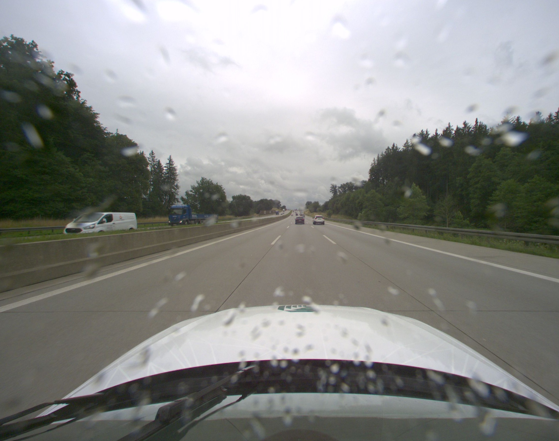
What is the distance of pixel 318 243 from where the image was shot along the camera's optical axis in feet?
43.3

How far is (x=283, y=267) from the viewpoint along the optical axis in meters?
7.16

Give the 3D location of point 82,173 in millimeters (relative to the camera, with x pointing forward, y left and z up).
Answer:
(43124, 33817, 8008)

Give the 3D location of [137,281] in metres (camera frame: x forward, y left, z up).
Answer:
(5.99, 3.38, -1.46)

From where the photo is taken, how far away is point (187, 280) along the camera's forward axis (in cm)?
596

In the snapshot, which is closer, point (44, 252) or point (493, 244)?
point (44, 252)

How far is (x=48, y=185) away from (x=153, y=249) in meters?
40.5

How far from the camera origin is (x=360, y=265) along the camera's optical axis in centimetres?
714

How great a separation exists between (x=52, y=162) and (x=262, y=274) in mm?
47541

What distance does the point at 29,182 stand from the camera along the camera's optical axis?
4263cm

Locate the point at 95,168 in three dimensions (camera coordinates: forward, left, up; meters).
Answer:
(46.09, 33.81, 9.62)

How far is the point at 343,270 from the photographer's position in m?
6.60

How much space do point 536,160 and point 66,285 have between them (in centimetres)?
7443

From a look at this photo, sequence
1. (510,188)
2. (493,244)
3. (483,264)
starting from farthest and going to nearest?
(510,188) → (493,244) → (483,264)

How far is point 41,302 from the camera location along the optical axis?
15.3ft

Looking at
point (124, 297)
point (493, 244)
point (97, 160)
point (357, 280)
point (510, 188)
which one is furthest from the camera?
point (97, 160)

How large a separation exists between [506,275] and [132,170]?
199ft

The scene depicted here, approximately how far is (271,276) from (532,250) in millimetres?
10264

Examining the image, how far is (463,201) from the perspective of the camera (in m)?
63.7

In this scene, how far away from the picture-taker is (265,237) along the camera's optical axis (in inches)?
684

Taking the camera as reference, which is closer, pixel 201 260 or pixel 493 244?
pixel 201 260

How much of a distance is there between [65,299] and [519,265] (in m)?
11.2

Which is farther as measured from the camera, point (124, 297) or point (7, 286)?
point (7, 286)
